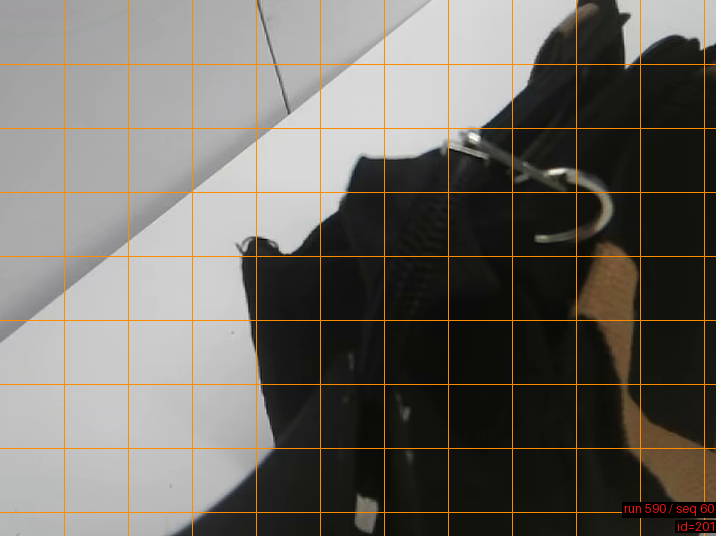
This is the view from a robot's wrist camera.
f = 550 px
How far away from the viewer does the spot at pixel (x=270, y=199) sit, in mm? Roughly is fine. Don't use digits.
Four hundred fifty-four millimetres
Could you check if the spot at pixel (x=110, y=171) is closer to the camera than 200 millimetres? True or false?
False
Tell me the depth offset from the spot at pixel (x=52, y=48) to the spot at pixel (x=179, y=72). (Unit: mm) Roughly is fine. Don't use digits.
Eighty millimetres
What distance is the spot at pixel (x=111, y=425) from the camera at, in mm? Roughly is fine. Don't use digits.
Three hundred twenty-six millimetres
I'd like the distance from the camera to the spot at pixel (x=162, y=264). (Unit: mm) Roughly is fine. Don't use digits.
Four hundred twelve millimetres
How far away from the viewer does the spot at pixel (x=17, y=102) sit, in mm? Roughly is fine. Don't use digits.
Three hundred thirty-three millimetres
